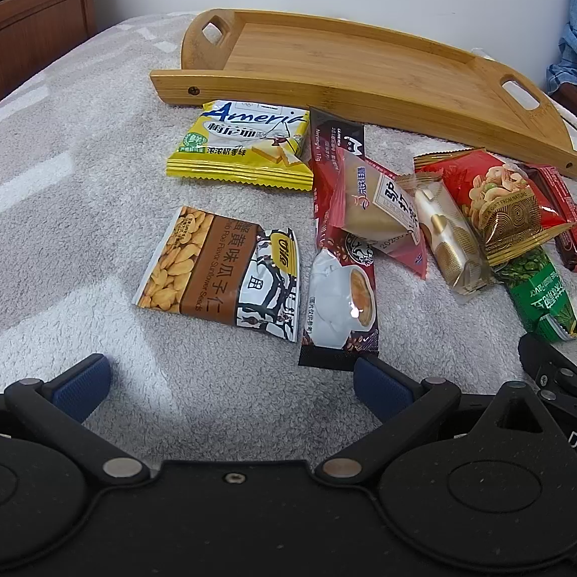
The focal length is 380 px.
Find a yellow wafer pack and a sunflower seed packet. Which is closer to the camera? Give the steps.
Yellow wafer pack: pixel (245, 146), depth: about 18.5 cm
Sunflower seed packet: pixel (222, 274), depth: about 15.6 cm
Comparison: 15.6 < 18.5
Closer: sunflower seed packet
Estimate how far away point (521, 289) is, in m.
0.154
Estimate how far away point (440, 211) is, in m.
0.169
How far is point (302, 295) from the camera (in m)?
0.162
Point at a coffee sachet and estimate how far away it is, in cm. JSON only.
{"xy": [342, 304], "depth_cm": 15.5}
